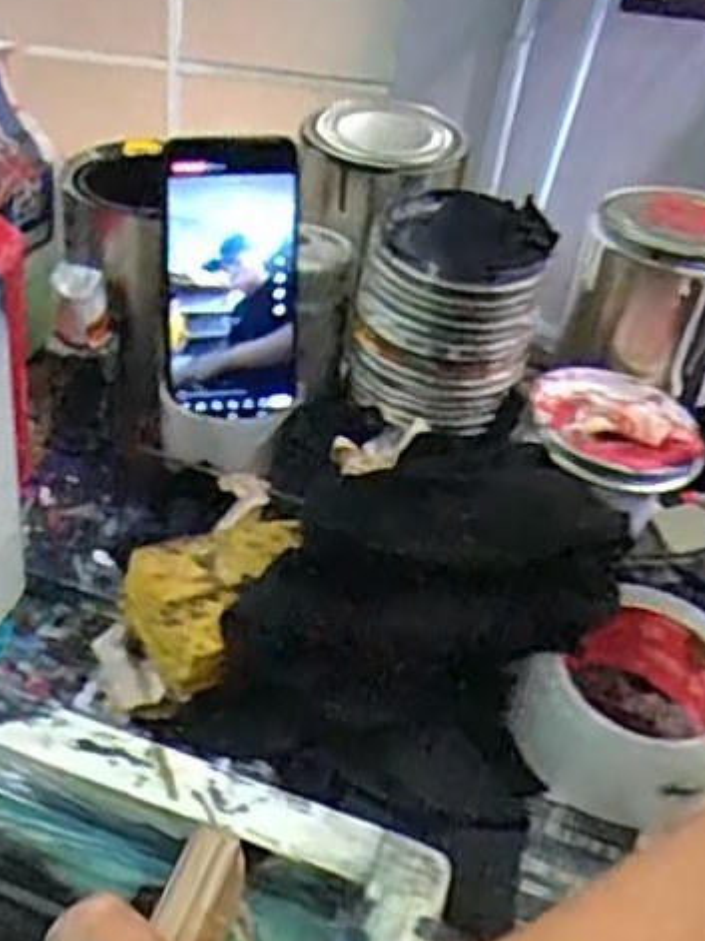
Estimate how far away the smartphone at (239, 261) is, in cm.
64.0
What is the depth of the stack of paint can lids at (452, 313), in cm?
68.7
